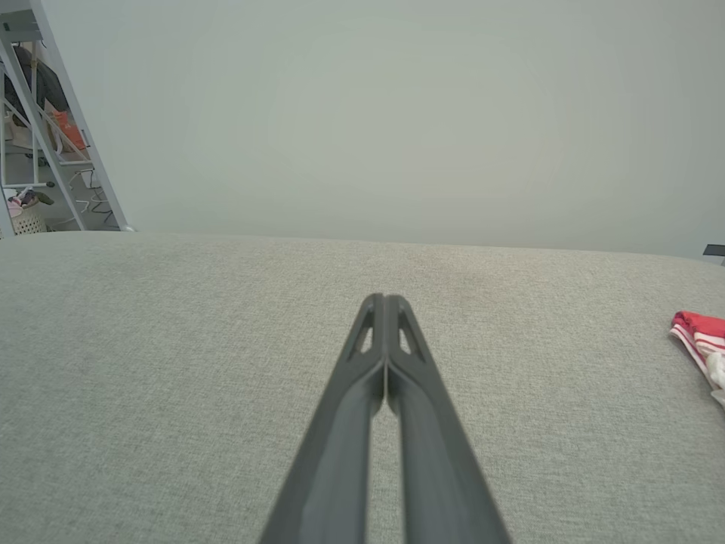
Input: Estimate how far from the lens the point at (22, 179) is.
Output: 83.4 inches
Input: Compare the depth of the point at (275, 459) and the point at (25, 255). Which is farther?
Output: the point at (25, 255)
Input: please estimate depth for the point at (600, 327)
Output: 12.2 inches
Input: How far back is the point at (48, 305) relative to the point at (335, 339), as seen by the camera?
Output: 2.6 inches
Input: how far away is the point at (711, 414) from the camera in this shot
Output: 9.2 inches
Input: How far is it from the point at (275, 459) over to the point at (25, 255)?
Output: 19.4 inches
